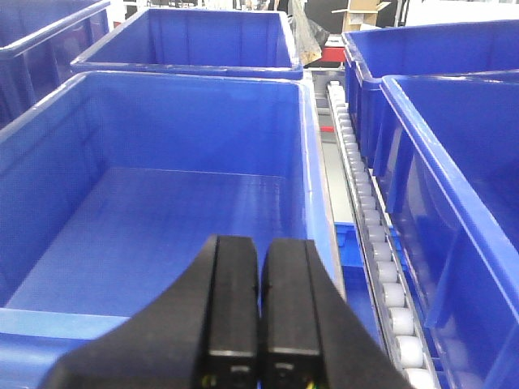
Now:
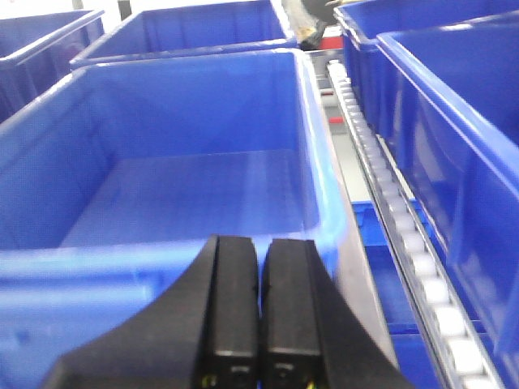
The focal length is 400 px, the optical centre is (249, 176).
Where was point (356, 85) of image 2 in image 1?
[354, 112]
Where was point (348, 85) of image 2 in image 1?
[346, 111]
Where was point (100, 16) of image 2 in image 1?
[105, 8]
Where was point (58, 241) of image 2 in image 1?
[41, 252]
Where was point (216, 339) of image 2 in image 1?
on the gripper
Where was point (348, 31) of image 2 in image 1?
[353, 62]
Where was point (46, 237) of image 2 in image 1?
[29, 248]
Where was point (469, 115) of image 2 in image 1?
[465, 191]
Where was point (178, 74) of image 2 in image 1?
[180, 91]
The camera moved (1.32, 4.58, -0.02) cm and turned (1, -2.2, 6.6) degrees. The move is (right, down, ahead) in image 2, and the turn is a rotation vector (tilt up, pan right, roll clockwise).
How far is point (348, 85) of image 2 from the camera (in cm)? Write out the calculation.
Match in image 1: (346, 111)
Lens distortion: small
Without the rotation = (346, 111) rotated by (-1, 2.2, -6.6) degrees = (354, 106)
Disparity in y = 106 − 85 = 21 px
Pixels from centre = 106 − 176 = -70 px
Depth = (focal length × move down − pixels from centre × move ahead) / disparity = (400 × 4.58 − (-70) × (-0.02)) / 21 = (1832 − 1.4) / 21 = 1830.6 / 21 = 87.2 cm
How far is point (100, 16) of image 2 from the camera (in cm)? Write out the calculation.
Match in image 1: (105, 8)
Lens distortion: small
Without the rotation = (105, 8) rotated by (-1, 2.2, -6.6) degrees = (106, 35)
Disparity in y = 35 − 16 = 19 px
Pixels from centre = 35 − 176 = -141 px
Depth = (focal length × move down − pixels from centre × move ahead) / disparity = (400 × 4.58 − (-141) × (-0.02)) / 19 = (1832 − 2.82) / 19 = 1829.18 / 19 = 96.3 cm
